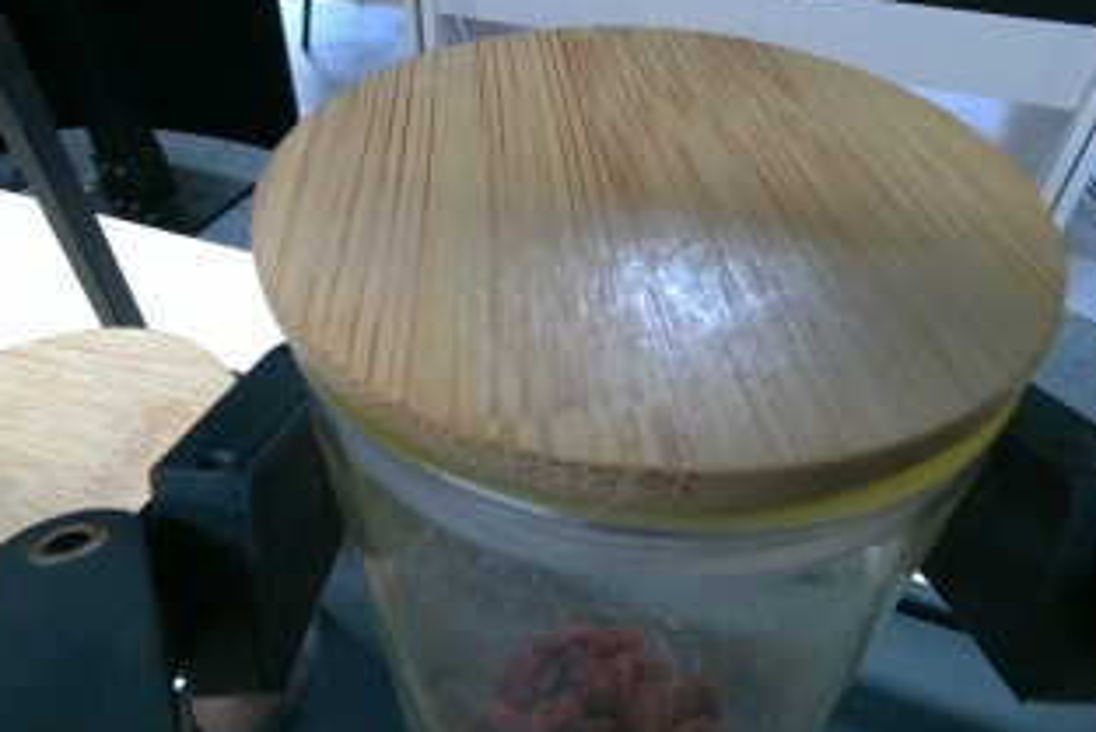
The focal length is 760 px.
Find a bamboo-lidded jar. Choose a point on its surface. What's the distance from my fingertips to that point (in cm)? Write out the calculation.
Where the fingertips would meet: pixel (605, 367), depth ≈ 11.2 cm
Bamboo-lidded jar: pixel (663, 271), depth ≈ 4.8 cm
Ahead = object depth - fingertip depth = 4.8 - 11.2 = -6.4 cm
Right of the fingertips ≈ -0.1 cm
Down from the fingertips ≈ -1.0 cm
Distance = √(ahead² + right² + down²) = √((-6.4)² + (-0.1)² + (-1.0)²) = 6.5 cm
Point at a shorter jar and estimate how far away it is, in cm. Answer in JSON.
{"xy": [491, 604], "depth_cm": 5.1}
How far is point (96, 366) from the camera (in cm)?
14.8
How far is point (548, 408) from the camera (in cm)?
3.9
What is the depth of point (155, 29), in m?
1.276
